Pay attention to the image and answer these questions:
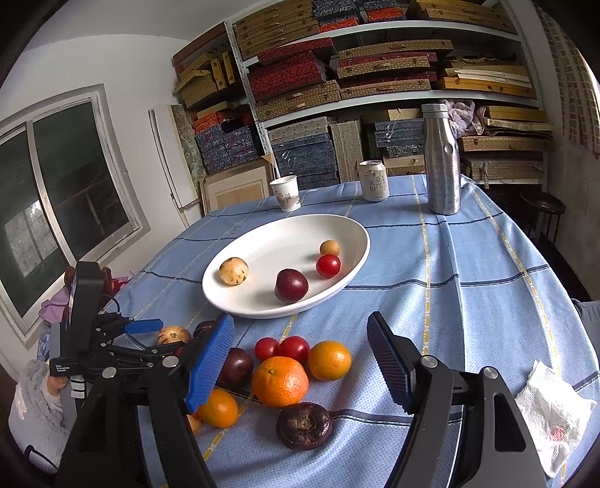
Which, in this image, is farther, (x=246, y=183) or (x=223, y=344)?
(x=246, y=183)

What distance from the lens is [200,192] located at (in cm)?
165.7

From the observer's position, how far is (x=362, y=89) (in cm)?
100.9

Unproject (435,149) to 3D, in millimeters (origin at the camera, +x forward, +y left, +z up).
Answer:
(332, -240, 192)

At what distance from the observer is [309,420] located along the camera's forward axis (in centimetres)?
13.8

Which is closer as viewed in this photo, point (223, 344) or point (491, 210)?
point (223, 344)

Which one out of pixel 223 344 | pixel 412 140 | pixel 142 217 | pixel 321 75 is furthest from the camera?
pixel 142 217

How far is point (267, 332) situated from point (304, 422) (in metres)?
0.134

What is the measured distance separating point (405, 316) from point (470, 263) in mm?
136

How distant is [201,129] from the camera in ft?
4.959

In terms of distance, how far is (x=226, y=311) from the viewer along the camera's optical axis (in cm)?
25.3

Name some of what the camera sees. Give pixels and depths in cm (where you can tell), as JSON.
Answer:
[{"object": "white oval plate", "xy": [224, 296], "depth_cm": 31.6}, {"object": "paper cup", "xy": [285, 193], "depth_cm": 57.3}, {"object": "crumpled tissue", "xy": [551, 409]}, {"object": "drink can", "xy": [372, 180], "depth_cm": 47.7}, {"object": "steel bottle", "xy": [443, 160], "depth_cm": 33.1}]

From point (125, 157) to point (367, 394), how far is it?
5.537 feet

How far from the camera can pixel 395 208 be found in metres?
0.454

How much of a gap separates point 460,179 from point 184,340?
514 mm

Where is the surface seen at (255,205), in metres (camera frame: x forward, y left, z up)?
(0.732, 0.151, 0.166)

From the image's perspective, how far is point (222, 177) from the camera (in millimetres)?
1537

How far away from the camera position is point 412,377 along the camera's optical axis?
0.065m
